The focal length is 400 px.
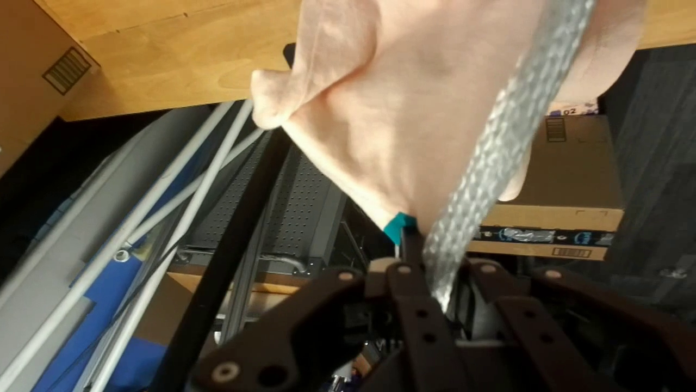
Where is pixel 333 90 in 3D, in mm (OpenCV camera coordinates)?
(-8, -50, 184)

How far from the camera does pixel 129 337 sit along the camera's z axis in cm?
114.2

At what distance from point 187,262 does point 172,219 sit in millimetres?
250

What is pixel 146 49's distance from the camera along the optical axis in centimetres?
61.9

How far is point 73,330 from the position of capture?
125.4 centimetres

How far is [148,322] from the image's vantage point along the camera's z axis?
4.106 ft

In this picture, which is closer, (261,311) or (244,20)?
(244,20)

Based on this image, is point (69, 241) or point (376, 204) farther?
point (69, 241)

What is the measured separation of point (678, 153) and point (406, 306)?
60.25 inches

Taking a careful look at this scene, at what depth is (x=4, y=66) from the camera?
55.1 centimetres

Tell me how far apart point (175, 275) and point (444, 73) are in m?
1.25

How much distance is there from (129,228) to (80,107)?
36.2cm

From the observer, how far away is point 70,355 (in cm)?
124.3

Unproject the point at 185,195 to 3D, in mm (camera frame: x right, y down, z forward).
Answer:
(-574, -10, 1394)

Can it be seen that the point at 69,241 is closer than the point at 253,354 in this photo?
No

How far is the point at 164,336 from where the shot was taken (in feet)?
4.29

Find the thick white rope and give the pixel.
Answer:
(500, 152)

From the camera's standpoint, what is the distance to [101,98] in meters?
0.75
